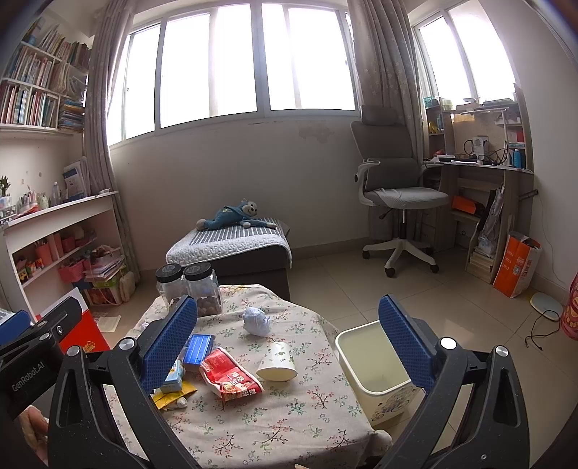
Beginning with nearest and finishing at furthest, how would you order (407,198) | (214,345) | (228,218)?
1. (214,345)
2. (407,198)
3. (228,218)

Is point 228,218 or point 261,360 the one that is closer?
point 261,360

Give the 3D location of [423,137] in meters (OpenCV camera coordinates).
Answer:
(1.070, -0.784, 1.424)

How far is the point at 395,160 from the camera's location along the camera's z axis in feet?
4.540

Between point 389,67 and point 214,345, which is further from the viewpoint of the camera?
point 389,67

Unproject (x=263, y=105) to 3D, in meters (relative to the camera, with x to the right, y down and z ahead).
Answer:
(-0.177, -0.908, 1.352)

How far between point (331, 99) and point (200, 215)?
4.285 feet

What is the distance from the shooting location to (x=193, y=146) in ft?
4.377

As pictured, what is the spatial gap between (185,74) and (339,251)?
1.838m

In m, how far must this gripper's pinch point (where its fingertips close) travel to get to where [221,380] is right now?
0.378

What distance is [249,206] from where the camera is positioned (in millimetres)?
1253

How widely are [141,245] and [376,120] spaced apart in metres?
1.997

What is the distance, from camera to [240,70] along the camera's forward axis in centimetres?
126.1

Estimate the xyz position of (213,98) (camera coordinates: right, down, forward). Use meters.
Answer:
(-0.537, -0.974, 1.298)

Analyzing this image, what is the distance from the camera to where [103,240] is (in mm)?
1229

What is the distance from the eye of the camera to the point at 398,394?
1.153 feet

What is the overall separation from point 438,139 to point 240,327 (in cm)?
202.9

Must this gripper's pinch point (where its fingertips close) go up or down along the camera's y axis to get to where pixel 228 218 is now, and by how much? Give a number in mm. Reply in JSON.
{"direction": "up", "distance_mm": 133}

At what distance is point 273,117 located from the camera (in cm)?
138.6

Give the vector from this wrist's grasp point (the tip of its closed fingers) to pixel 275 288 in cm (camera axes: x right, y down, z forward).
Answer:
(-6.6, 21.0, 89.0)

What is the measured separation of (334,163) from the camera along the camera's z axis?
5.060ft

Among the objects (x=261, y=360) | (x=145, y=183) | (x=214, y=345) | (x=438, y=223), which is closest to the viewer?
(x=261, y=360)

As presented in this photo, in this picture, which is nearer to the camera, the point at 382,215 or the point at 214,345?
the point at 214,345

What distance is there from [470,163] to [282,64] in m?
1.454

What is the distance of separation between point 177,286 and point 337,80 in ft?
5.750

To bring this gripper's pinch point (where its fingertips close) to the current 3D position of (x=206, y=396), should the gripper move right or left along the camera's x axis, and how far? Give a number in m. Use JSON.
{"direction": "left", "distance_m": 0.179}

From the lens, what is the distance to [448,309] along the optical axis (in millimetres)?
857
